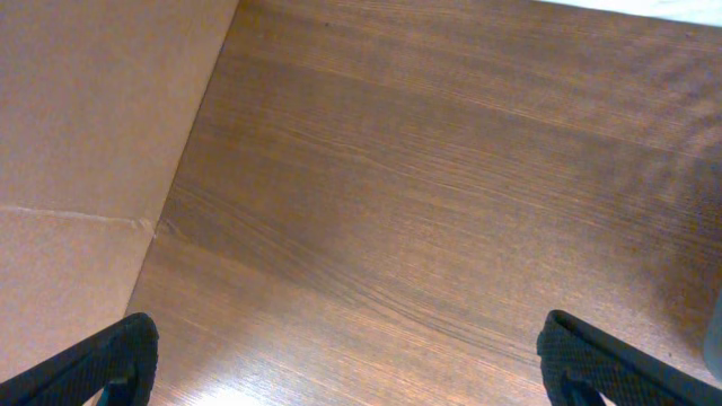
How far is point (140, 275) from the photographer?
509 millimetres

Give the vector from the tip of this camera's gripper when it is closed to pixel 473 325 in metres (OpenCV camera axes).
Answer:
(0.124, 0.102, 0.313)

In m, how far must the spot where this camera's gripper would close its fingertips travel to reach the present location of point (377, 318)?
0.352

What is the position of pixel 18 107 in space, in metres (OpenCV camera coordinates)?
(-0.303, -0.085, 0.320)

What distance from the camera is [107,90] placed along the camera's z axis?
0.389 m

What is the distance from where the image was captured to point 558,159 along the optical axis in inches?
16.31

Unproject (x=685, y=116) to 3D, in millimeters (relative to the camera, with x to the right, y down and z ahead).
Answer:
(350, -94, 393)

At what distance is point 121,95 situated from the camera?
0.406 meters

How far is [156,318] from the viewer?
19.46 inches

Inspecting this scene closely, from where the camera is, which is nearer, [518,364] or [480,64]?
[518,364]

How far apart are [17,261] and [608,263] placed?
60.8cm

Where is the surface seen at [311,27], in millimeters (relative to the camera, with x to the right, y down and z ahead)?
(-71, -245, 507)

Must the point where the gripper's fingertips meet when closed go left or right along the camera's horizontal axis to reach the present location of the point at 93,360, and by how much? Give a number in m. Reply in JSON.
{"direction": "left", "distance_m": 0.050}

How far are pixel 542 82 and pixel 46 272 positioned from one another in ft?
1.958

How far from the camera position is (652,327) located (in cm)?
37.2

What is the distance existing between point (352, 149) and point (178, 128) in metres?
0.242

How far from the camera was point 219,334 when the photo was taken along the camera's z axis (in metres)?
0.472

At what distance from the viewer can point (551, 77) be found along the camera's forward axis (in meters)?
0.429

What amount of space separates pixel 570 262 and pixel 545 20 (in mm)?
289

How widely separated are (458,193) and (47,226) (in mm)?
445

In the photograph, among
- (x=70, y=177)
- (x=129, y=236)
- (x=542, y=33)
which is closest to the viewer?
(x=70, y=177)

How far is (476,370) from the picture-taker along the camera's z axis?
15.80 inches

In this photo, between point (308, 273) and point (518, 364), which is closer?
point (518, 364)

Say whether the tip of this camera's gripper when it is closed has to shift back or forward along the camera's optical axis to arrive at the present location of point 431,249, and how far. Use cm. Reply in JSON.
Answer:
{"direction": "forward", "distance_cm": 33.5}

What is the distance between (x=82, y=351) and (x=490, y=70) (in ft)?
1.547

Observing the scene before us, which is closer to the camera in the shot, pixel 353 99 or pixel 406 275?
pixel 406 275

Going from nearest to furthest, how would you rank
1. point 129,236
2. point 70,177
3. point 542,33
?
point 70,177, point 542,33, point 129,236
